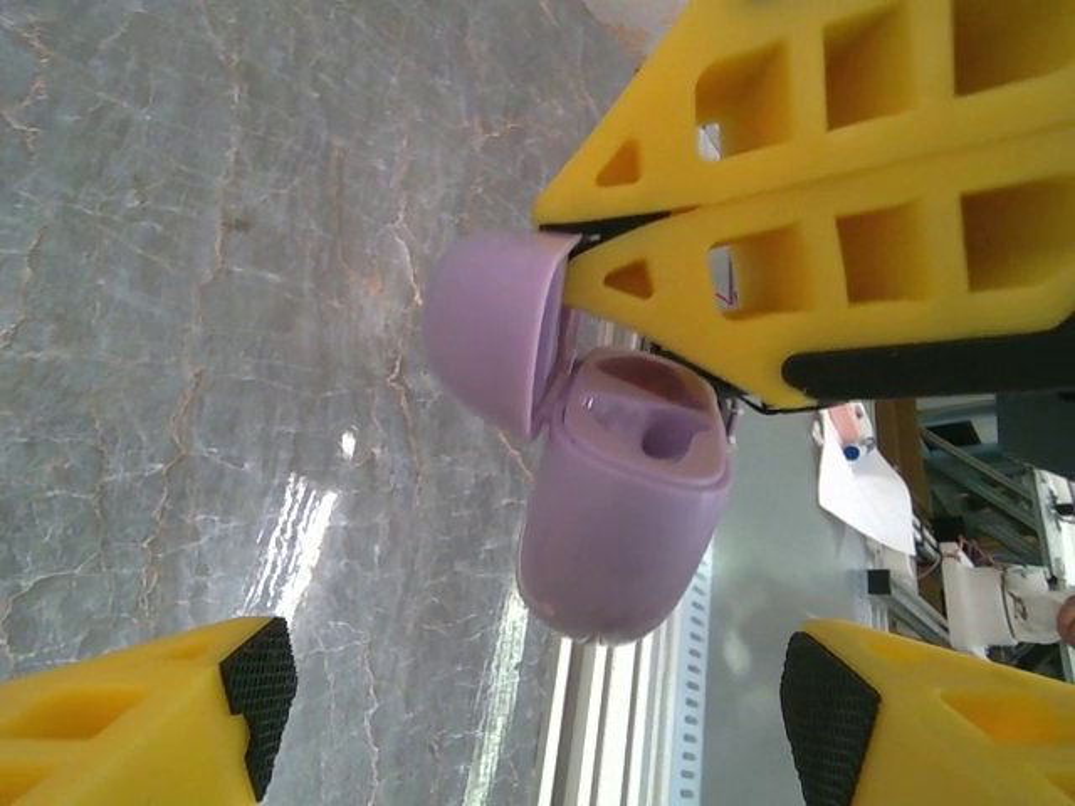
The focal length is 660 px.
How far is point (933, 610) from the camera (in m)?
0.864
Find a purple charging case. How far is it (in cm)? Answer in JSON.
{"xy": [632, 479], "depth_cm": 6.4}
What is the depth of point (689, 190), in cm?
7.5
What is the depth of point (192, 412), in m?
0.236
